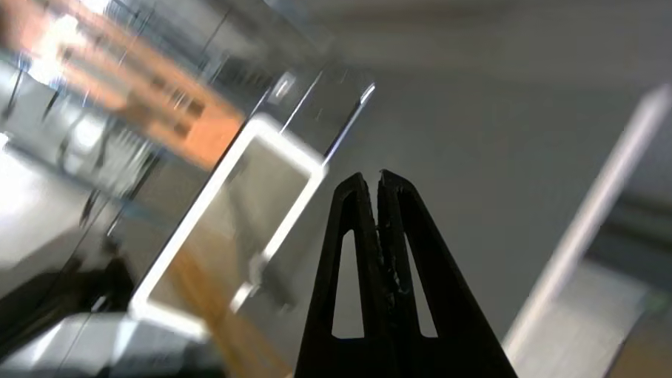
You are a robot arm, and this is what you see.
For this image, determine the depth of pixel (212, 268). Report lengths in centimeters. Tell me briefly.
Maybe 37.8 centimeters.
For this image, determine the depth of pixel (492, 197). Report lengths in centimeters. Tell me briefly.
Maybe 27.8 centimeters.
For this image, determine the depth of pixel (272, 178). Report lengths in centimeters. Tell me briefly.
Maybe 38.8 centimeters.
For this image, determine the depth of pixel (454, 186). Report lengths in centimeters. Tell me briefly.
Maybe 30.3 centimeters.
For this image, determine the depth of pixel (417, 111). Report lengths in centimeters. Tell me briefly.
Maybe 36.8 centimeters.
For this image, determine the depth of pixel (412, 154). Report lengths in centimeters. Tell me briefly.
Maybe 34.7 centimeters.
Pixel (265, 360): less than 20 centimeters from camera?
Nope
